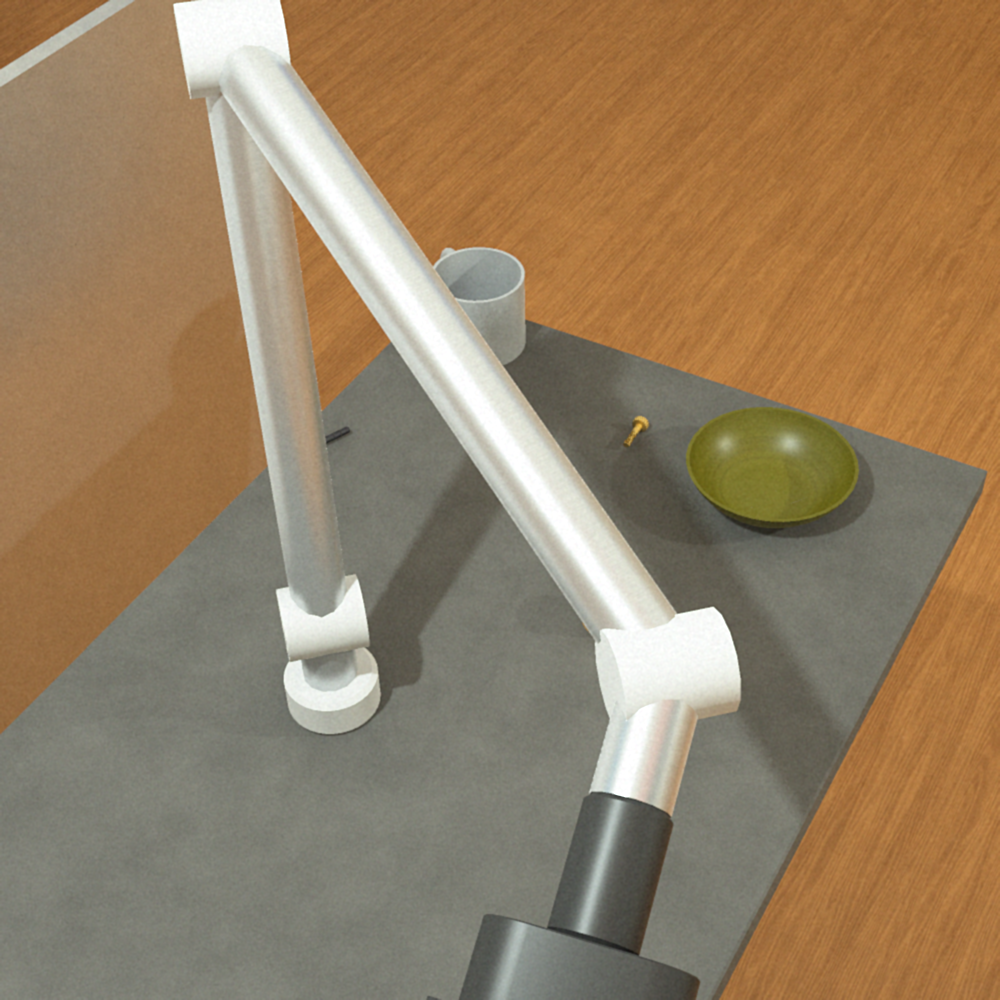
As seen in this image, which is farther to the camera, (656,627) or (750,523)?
(750,523)

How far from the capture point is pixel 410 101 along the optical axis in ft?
11.329

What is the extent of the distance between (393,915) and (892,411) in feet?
5.879

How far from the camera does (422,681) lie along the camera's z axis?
124.7 cm

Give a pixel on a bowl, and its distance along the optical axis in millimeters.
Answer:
(772, 466), 1411 millimeters

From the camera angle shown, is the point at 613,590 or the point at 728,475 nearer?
the point at 613,590

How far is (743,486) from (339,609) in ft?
1.370

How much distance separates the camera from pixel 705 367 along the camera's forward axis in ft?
9.100

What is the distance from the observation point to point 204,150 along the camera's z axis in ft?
5.219

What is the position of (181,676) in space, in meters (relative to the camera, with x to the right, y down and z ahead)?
(-0.248, 0.138, 1.257)

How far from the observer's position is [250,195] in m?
0.961

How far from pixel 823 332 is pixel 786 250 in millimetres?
254

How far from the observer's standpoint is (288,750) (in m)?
1.202

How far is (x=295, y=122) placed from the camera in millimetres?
888

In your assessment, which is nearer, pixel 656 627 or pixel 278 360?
pixel 656 627

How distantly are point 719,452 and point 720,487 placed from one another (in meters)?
0.036

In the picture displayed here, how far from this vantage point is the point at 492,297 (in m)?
1.569

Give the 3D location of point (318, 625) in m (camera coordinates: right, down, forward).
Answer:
(-0.129, 0.089, 1.145)
